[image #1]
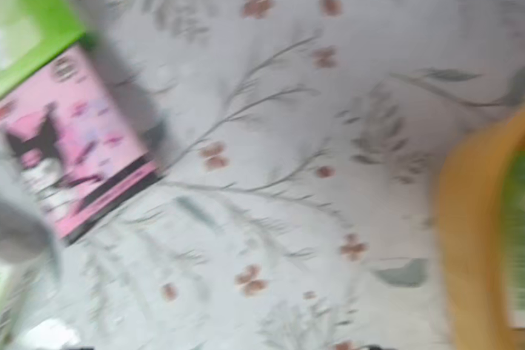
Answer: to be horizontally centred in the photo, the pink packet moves right.
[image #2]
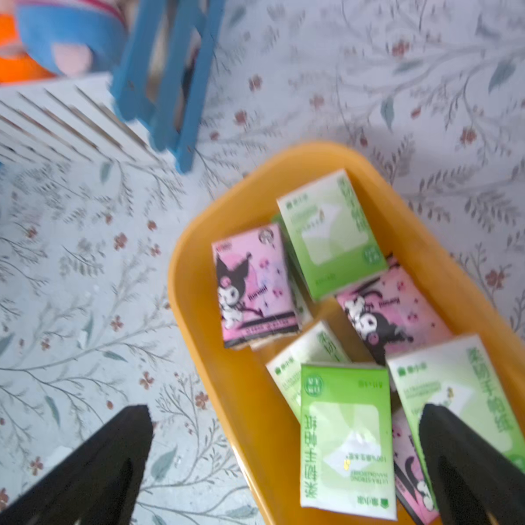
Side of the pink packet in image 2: right.
